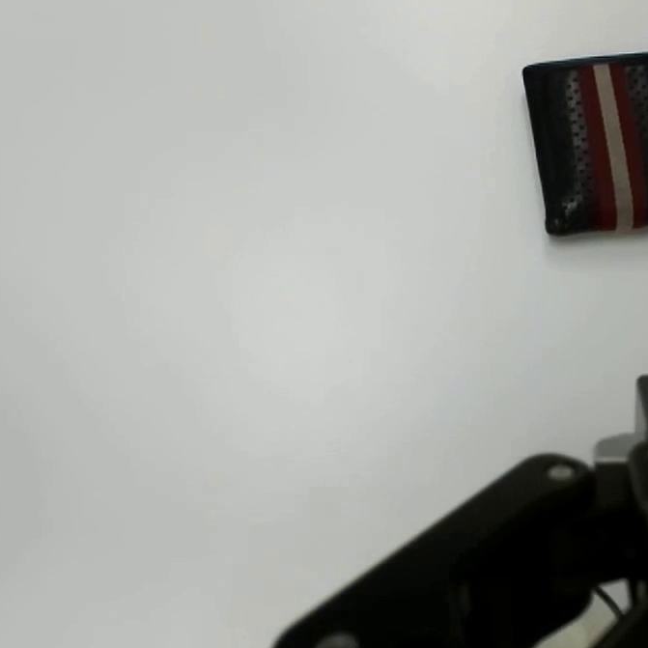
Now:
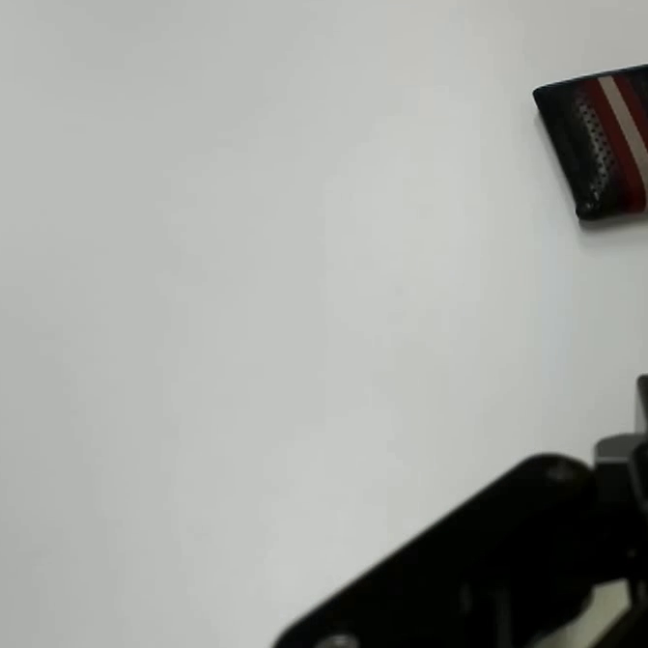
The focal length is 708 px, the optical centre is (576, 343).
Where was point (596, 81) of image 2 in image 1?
[590, 69]
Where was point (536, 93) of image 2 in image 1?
[526, 71]
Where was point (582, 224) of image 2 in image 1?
[552, 238]
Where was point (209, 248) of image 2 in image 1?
[167, 218]
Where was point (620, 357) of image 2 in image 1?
[562, 386]
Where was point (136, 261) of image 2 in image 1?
[93, 224]
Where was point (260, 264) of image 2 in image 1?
[218, 241]
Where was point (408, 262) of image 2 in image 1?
[368, 256]
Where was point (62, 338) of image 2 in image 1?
[18, 303]
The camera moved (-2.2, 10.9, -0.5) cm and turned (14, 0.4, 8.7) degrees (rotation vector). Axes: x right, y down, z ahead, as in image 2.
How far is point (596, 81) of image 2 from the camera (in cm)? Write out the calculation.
Match in image 1: (590, 69)
Lens distortion: small
Corrected for the turn = (590, 69) rotated by (-14, -0.4, -8.7) degrees = (558, 255)
Parallax in y = 255 − 81 = 174 px
Pixels from centre = 255 − 343 = -88 px
Depth = (focal length × move down − pixels from centre × move ahead) ÷ parallax = (708 × 10.9 − (-88) × (-0.5)) ÷ 174 = (7717.2 − 44) ÷ 174 = 7673.2 ÷ 174 = 44.1 cm
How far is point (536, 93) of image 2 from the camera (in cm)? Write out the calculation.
Match in image 1: (526, 71)
Lens distortion: small
Corrected for the turn = (526, 71) rotated by (-14, -0.4, -8.7) degrees = (498, 265)
Parallax in y = 265 − 93 = 172 px
Pixels from centre = 265 − 343 = -78 px
Depth = (focal length × move down − pixels from centre × move ahead) ÷ parallax = (708 × 10.9 − (-78) × (-0.5)) ÷ 172 = (7717.2 − 39) ÷ 172 = 7678.2 ÷ 172 = 44.6 cm
